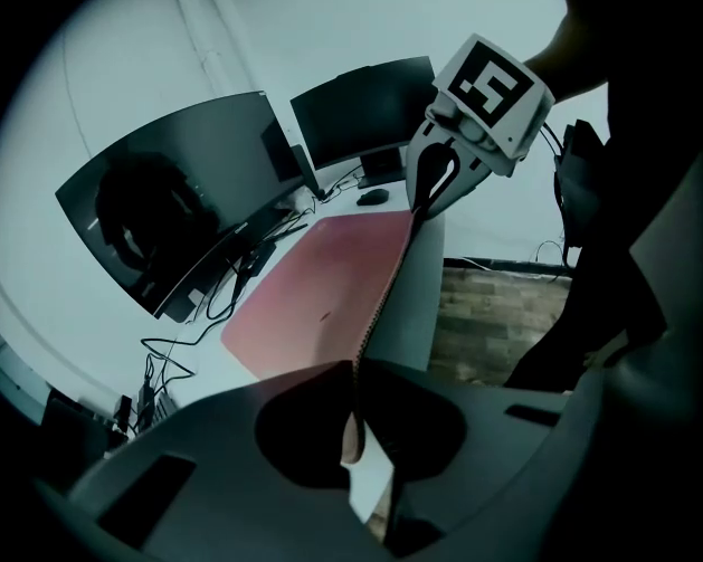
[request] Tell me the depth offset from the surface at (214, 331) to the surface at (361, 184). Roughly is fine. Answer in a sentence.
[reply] That's about 320 mm.
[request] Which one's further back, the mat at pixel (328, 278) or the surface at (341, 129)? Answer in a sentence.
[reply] The surface at (341, 129) is deeper.
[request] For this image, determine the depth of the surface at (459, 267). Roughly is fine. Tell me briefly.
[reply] About 1125 mm from the camera.
